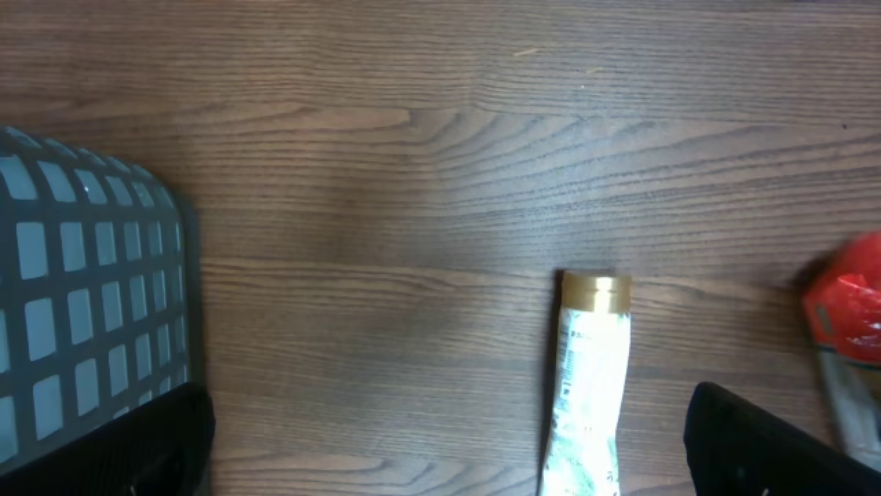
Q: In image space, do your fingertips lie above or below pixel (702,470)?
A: above
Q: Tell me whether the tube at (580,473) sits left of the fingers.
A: nope
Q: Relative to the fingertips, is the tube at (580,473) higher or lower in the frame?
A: lower
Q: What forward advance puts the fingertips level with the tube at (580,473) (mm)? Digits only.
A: 149
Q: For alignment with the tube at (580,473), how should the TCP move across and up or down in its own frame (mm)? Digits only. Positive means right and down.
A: (101, 217)
